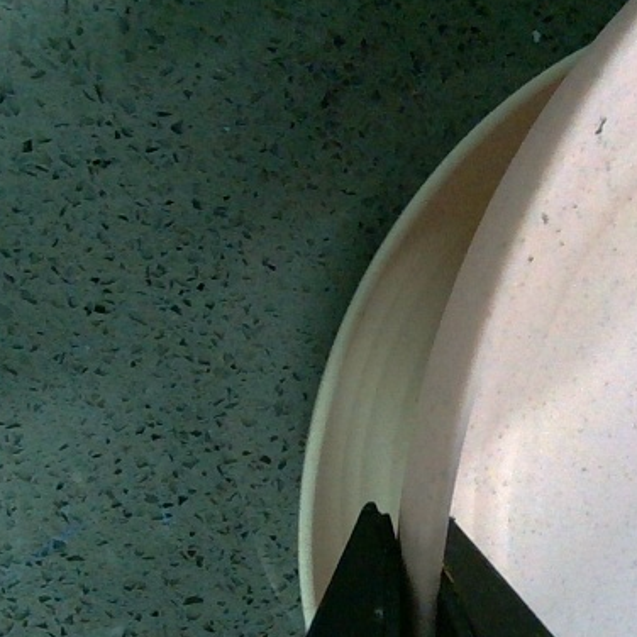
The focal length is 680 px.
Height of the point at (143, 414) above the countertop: 0.0 cm
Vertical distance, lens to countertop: 15.3 cm
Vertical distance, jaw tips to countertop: 6.3 cm
